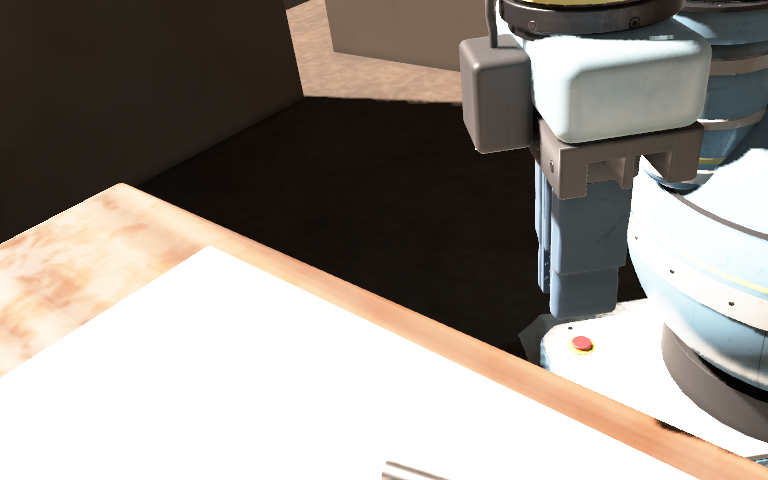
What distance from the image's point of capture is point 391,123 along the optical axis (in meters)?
2.567

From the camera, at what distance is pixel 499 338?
1516 millimetres

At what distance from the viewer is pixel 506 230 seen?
1.867 m

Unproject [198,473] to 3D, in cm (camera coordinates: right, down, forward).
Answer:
(-9.0, 11.4, 32.1)

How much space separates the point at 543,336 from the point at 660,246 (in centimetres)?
48.1

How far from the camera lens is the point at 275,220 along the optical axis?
6.829 feet

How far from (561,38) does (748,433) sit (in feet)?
3.166

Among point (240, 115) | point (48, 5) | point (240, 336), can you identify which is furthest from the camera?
point (240, 115)

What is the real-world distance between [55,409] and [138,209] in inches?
9.09

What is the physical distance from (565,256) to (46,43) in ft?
7.156

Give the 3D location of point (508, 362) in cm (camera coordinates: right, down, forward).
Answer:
(6.8, 6.7, 36.2)

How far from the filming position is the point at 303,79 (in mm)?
3108

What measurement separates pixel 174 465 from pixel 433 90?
258.6 cm

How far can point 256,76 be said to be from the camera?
2.686 metres

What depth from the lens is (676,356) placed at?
1056 millimetres

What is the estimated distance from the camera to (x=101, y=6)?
2139mm

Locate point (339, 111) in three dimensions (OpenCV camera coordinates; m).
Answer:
(-0.184, -0.532, 2.734)

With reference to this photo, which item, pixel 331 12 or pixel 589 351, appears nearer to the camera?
pixel 589 351

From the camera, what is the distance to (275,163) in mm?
2415

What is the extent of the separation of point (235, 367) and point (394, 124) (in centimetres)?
224.1

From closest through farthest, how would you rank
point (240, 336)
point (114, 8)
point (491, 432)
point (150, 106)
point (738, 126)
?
point (491, 432), point (240, 336), point (738, 126), point (114, 8), point (150, 106)

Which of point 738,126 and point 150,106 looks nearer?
point 738,126

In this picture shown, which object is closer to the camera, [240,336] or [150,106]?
[240,336]
